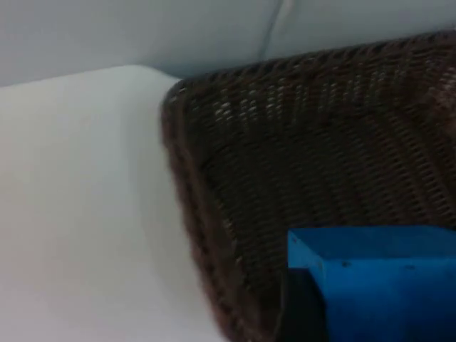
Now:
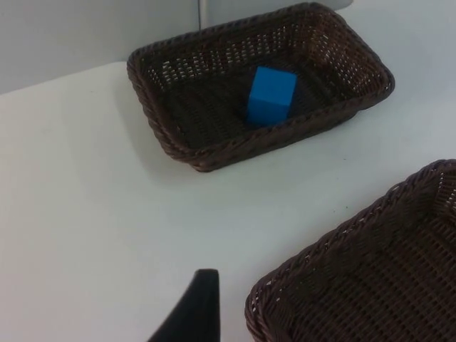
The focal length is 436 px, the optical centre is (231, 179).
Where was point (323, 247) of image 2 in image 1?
out of view
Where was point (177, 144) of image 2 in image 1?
[249, 318]
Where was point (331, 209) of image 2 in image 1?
out of view
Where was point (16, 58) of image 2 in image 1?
out of view
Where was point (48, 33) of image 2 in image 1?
[15, 16]
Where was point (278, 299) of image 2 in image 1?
out of view
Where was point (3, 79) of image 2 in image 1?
out of view
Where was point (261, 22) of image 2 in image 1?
[387, 56]
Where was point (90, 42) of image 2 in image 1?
[91, 35]
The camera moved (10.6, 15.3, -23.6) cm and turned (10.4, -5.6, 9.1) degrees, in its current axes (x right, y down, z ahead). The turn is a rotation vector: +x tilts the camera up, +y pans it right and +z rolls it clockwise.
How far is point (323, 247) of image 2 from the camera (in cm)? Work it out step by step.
Match in image 1: out of view, so can't triangulate
Depth by eye ≈ 41.0 cm
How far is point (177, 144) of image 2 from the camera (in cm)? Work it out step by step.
Match in image 1: (249, 318)
Lens distortion: small
Corrected for the turn = (249, 318) rotated by (-10.4, 5.6, -9.1) degrees = (326, 405)
Shift in y = 405 - 144 = 261 px
Pixels from centre = 405 - 179 = 226 px
Depth = (focal length × move down - pixels from centre × move ahead) / shift = (436 × 15.3 - 226 × (-23.6)) / 261 = (6670.8 - (-5333.6)) / 261 = 12004.4 / 261 = 46.0 cm
